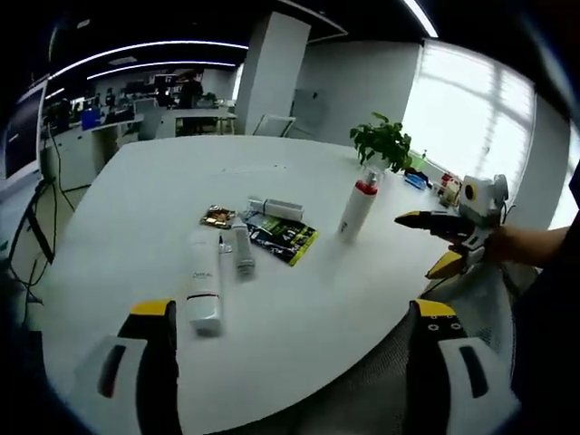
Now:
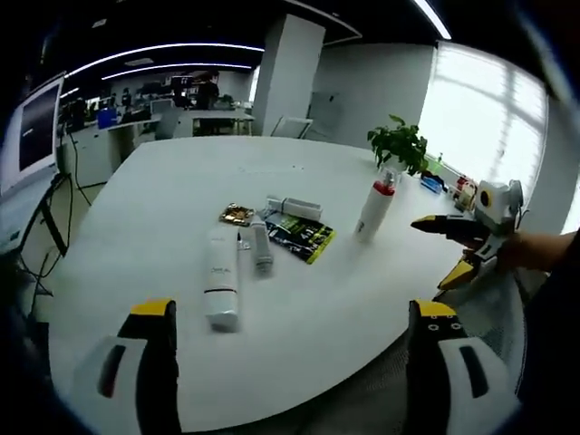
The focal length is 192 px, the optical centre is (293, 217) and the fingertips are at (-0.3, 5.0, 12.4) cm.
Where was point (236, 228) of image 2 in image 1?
[218, 231]
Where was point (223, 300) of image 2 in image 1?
[205, 305]
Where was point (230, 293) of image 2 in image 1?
[212, 298]
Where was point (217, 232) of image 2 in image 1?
[198, 235]
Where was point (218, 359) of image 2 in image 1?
[205, 363]
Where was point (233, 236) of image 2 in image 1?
[214, 239]
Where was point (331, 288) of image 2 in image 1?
[315, 289]
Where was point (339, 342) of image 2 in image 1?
[325, 343]
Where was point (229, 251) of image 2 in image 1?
[210, 255]
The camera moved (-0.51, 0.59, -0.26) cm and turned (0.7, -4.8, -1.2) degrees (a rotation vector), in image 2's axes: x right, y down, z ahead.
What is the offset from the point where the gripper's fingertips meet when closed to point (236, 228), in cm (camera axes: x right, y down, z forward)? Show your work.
Match in image 1: (218, 231)
Lens distortion: small
Corrected for the turn = (218, 231) rotated by (-0.7, 4.8, 1.2) degrees = (236, 232)
Shift in y = 232 - 228 = 4 px, too small to triangulate
Depth by eye ~ 34.1 cm
Right of the camera ~ -10.4 cm
Down from the camera ~ 2.1 cm
Offset = (right, down, depth) - fingertips = (-10.4, 2.1, 34.1) - (-0.3, 5.0, 12.4) = (-10.1, -2.9, 21.7) cm
Between the fingers? no
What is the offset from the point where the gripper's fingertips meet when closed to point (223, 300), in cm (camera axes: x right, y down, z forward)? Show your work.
Match in image 1: (205, 305)
Lens distortion: too large to triangulate
Depth by eye ~ 19.8 cm
Right of the camera ~ -8.2 cm
Down from the camera ~ 9.7 cm
Offset = (right, down, depth) - fingertips = (-8.2, 9.7, 19.8) - (-0.3, 5.0, 12.4) = (-7.9, 4.7, 7.4) cm
Between the fingers? no
